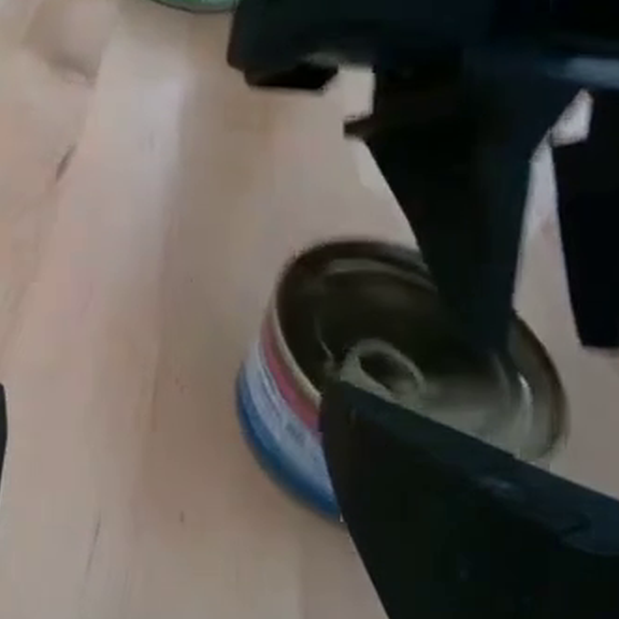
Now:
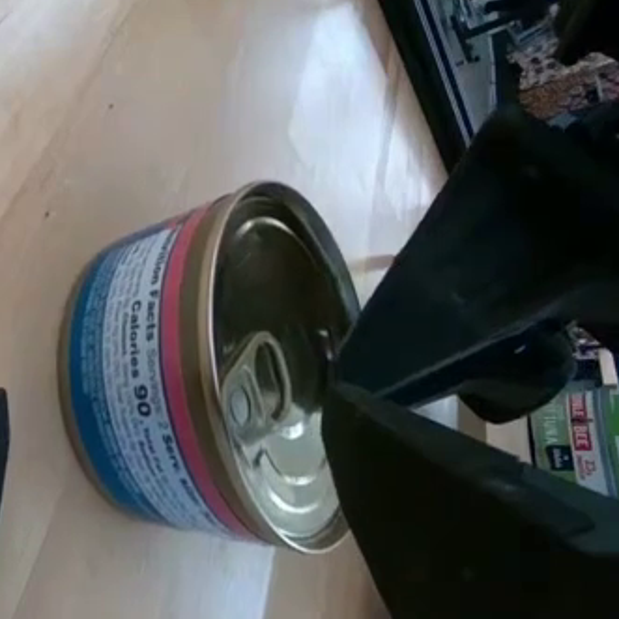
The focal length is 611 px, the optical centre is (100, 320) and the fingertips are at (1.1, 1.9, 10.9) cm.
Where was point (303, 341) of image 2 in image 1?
[427, 329]
